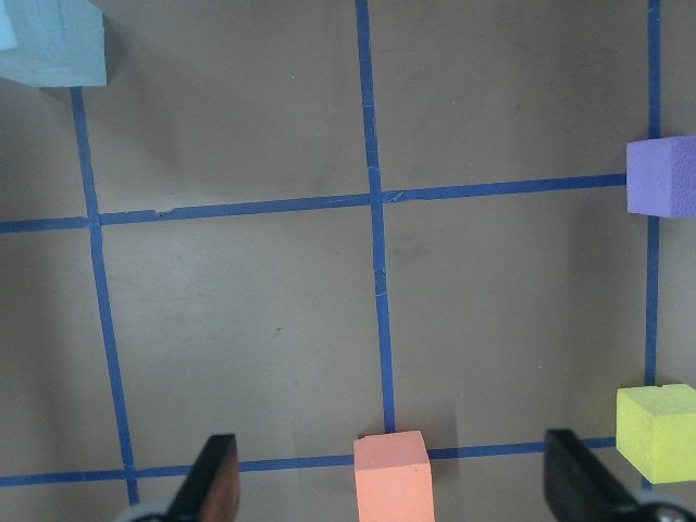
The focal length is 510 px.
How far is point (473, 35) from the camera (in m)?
0.41
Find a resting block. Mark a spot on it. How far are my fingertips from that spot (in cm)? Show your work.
Where the fingertips would meet: at (387, 443), depth ≈ 16.0 cm
Resting block: at (656, 418), depth ≈ 40.2 cm
Forward = object depth - fingertip depth = 40.2 - 16.0 = 24.2 cm
Right of the fingertips ≈ 23.2 cm
Down from the fingertips ≈ 6.8 cm
Straight-line distance = √(forward² + right² + down²) = √(24.2² + 23.2² + 6.8²) = 34.2 cm
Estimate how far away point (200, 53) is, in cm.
41.6
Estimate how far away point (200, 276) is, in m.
0.44
